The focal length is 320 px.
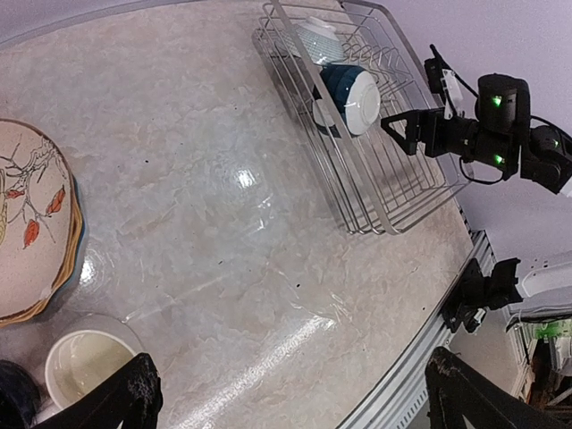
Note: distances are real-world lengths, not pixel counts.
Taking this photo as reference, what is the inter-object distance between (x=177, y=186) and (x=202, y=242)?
0.07m

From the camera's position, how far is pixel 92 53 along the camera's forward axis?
0.34 meters

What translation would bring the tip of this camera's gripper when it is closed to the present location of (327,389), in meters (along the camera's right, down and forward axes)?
(0.056, 0.195, 0.304)

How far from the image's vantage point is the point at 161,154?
1.186ft

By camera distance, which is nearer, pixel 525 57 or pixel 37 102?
pixel 37 102

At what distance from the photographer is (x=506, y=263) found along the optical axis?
522mm

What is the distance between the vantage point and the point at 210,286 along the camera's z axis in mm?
356

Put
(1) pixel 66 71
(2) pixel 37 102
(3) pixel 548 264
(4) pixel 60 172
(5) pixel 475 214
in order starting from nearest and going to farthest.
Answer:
(4) pixel 60 172 < (2) pixel 37 102 < (1) pixel 66 71 < (3) pixel 548 264 < (5) pixel 475 214

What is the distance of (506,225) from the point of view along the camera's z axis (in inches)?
26.65

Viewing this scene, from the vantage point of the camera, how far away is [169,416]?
29.1 cm

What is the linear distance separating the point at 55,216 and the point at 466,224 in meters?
0.85

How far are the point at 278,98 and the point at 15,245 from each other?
409 millimetres

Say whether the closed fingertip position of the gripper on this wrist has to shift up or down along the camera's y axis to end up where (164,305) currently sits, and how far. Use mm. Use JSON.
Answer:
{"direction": "down", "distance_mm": 49}

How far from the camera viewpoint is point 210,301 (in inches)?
13.83

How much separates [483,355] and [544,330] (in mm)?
411

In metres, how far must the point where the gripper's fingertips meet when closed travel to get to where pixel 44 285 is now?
0.24

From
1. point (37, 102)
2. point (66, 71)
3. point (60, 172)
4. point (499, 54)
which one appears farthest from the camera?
point (499, 54)

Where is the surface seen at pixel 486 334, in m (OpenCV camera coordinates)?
(0.498, 0.298, 0.641)

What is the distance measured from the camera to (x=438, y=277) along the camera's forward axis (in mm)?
578

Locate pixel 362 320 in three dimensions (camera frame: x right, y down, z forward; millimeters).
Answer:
(115, 161, 456)

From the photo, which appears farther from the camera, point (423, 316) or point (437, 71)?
point (423, 316)

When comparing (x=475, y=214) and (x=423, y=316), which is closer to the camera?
(x=423, y=316)

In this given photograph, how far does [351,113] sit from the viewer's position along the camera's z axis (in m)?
0.40

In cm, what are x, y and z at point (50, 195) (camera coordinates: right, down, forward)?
(-22.8, -1.9, 24.5)

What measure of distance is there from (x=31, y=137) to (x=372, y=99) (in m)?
0.42

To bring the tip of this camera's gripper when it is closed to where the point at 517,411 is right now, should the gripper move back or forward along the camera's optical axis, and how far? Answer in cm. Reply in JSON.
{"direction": "back", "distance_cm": 4.5}

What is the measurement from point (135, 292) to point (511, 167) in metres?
0.49
